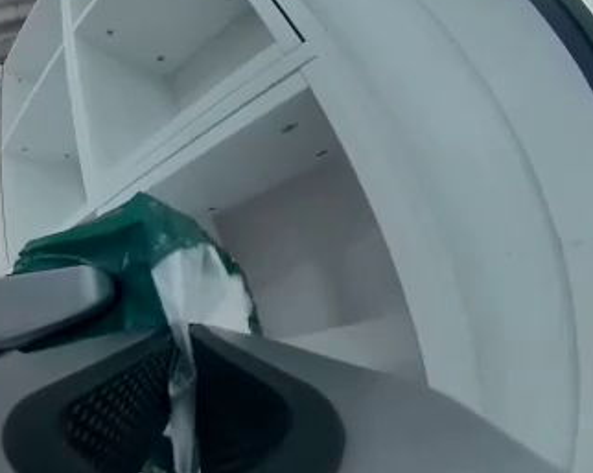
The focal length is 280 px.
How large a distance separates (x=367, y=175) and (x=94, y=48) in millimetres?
465

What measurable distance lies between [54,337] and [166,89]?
1.760ft

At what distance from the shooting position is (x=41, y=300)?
0.299 feet

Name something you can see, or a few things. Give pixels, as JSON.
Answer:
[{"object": "pack", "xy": [137, 247]}]

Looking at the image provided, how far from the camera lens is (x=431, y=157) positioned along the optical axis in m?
0.35

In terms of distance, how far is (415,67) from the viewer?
325 mm

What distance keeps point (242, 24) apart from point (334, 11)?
0.625 feet

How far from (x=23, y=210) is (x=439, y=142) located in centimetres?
81.2

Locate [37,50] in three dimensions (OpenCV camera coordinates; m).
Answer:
(-0.677, -0.518, 0.428)

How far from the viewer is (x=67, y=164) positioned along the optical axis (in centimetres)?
57.9

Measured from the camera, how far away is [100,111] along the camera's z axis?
0.29m

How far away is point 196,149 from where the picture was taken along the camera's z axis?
21.4 cm

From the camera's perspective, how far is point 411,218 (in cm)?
17.4

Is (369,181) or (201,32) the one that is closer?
(369,181)

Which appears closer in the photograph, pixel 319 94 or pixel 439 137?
pixel 319 94

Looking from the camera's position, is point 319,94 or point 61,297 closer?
point 61,297

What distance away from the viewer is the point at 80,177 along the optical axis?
2.013 feet

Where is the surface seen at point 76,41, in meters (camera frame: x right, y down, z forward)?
(-0.321, -0.309, 0.271)
